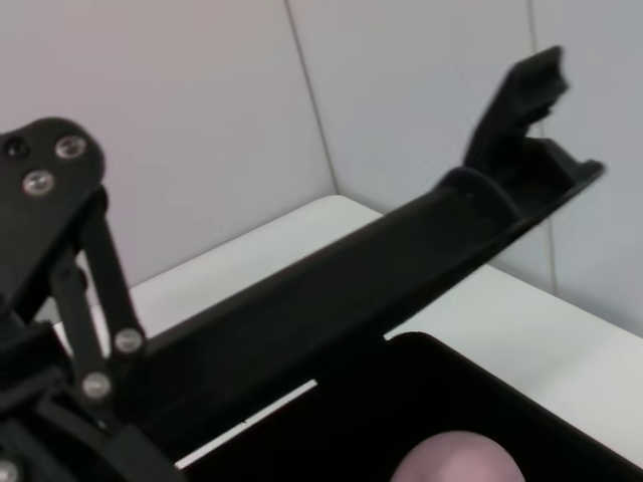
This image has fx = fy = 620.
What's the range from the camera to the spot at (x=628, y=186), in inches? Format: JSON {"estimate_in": 17.7}
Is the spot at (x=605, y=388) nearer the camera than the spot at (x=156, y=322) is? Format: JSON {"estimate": true}
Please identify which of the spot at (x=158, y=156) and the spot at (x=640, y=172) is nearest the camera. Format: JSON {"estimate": "spot at (x=640, y=172)"}
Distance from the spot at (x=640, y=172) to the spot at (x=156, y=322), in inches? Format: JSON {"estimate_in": 18.8}
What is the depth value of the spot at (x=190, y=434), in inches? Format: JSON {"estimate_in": 6.6}
